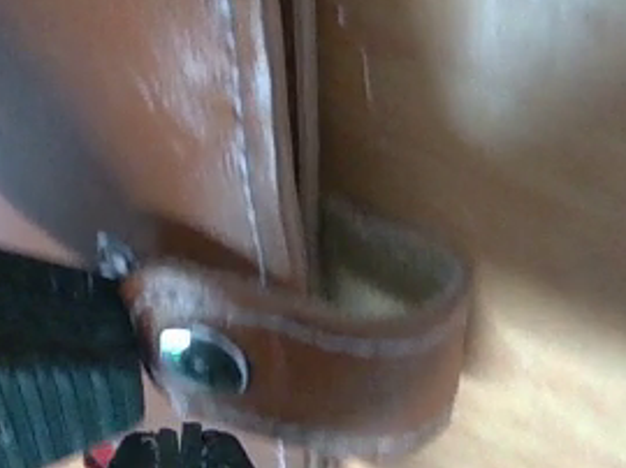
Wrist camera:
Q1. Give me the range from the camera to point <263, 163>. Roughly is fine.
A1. About 8 cm

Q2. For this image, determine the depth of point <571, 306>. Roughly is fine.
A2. About 9 cm

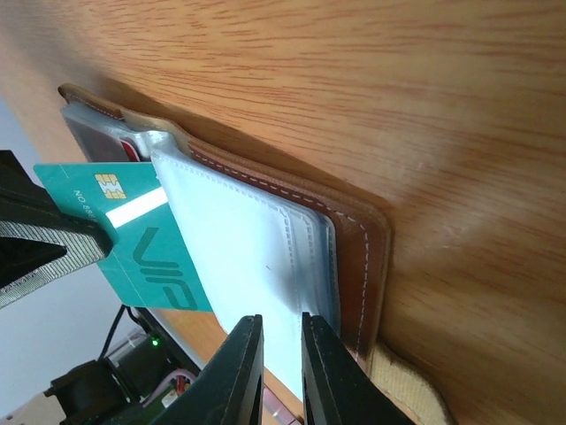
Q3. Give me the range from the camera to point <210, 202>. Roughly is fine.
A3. About 10 cm

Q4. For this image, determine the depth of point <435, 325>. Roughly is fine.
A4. About 7 cm

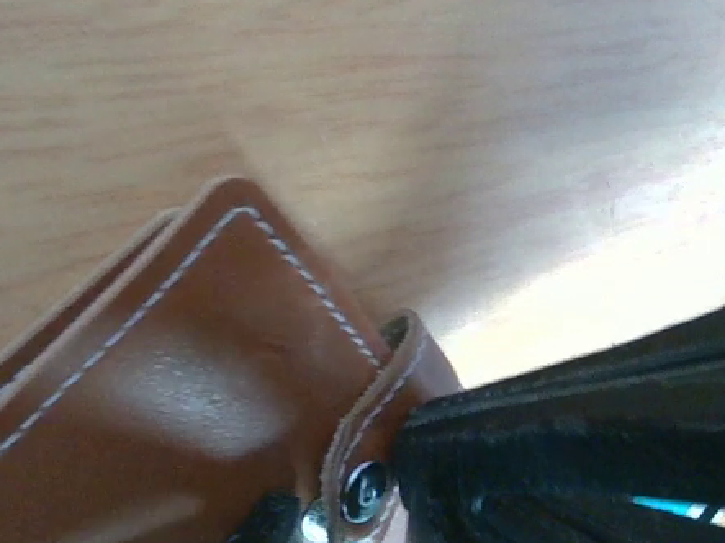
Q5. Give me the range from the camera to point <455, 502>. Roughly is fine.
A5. About 9 cm

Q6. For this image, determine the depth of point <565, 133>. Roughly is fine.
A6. About 12 cm

